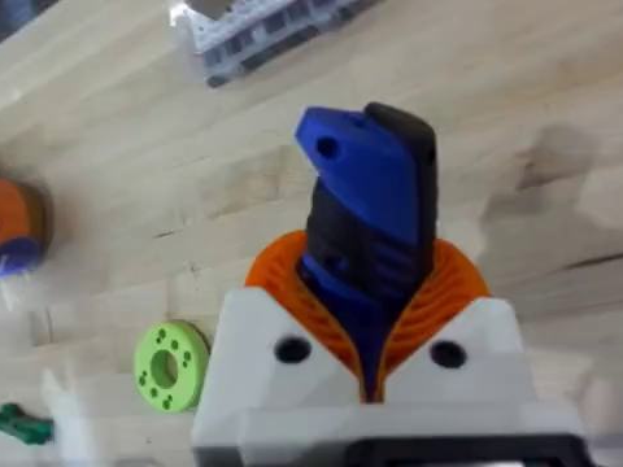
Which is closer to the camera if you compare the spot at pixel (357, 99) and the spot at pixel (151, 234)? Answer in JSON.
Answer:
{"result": "spot at pixel (357, 99)"}
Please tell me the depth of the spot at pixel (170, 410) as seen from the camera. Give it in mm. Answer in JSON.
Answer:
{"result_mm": 478}
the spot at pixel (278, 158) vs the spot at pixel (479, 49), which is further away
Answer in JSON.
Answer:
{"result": "spot at pixel (278, 158)"}
